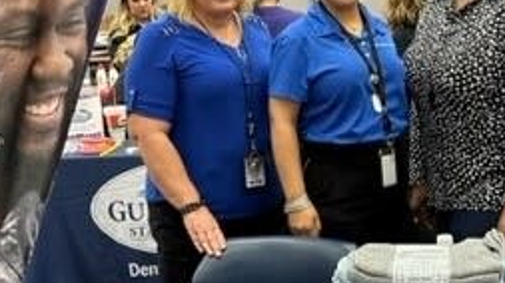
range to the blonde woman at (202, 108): 2.87 metres.
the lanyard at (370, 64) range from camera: 2.96 metres.
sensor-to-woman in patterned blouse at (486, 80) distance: 2.67 metres.
